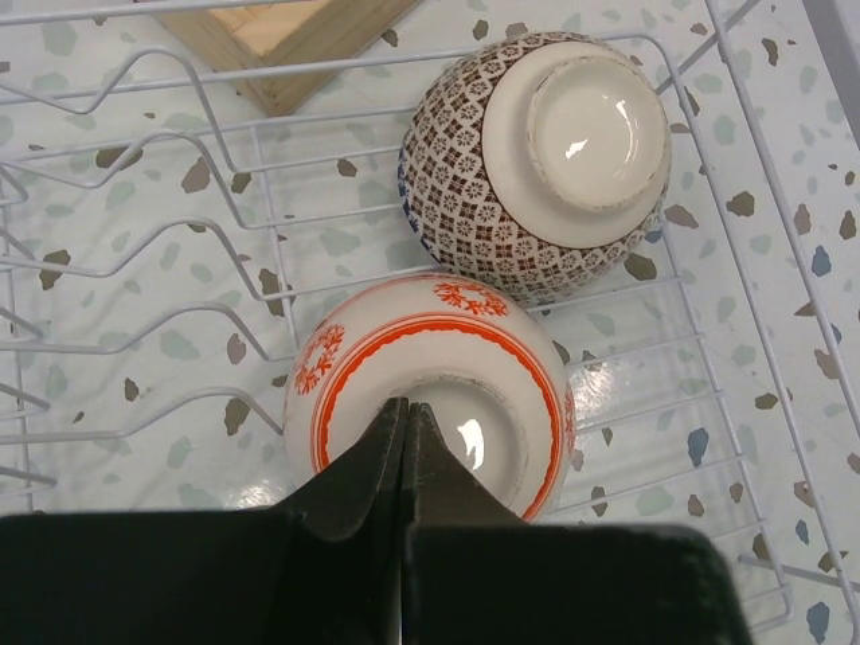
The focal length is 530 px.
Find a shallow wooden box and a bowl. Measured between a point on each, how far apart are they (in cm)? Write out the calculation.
Shallow wooden box: pixel (320, 30), depth ≈ 23.6 cm
Bowl: pixel (437, 339), depth ≈ 16.3 cm
Difference in the image plane ≈ 14.8 cm
Depth difference = 23.6 - 16.3 = 7.3 cm
Straight-line distance = sqrt(difference in the image plane^2 + depth difference^2) = sqrt(14.8^2 + 7.3^2) = 16.5 cm
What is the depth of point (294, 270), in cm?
25.4
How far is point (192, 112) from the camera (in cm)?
26.2
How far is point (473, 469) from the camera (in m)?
0.156
